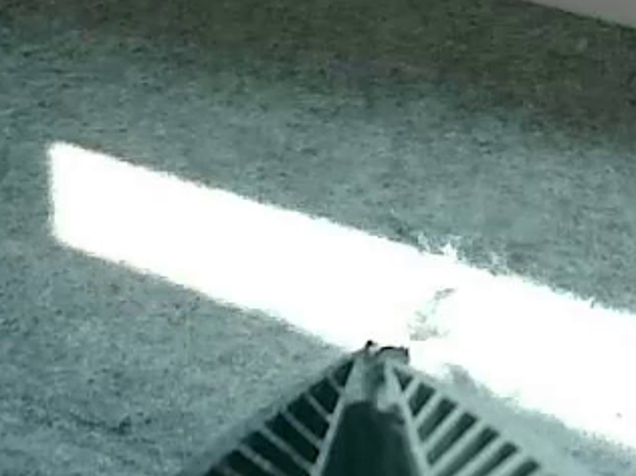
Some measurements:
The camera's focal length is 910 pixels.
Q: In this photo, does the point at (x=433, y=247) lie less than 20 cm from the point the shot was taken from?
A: no
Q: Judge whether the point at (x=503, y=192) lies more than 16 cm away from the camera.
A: yes
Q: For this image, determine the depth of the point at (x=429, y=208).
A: It's about 33.4 cm away.
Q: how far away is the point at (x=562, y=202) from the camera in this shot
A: Around 34.0 cm.
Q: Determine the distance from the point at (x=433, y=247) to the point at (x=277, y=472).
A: Just about 22.0 cm.
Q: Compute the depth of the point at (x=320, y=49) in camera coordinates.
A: It's roughly 40.6 cm from the lens.
